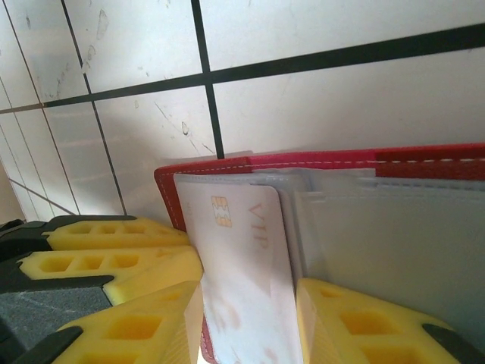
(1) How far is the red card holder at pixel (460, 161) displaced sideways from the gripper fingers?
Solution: 1.6 inches to the right
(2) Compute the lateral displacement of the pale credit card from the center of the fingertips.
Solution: 0.2 inches to the left
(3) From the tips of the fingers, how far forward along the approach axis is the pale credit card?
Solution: approx. 0.8 inches
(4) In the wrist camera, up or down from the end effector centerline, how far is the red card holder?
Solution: 2.0 inches up
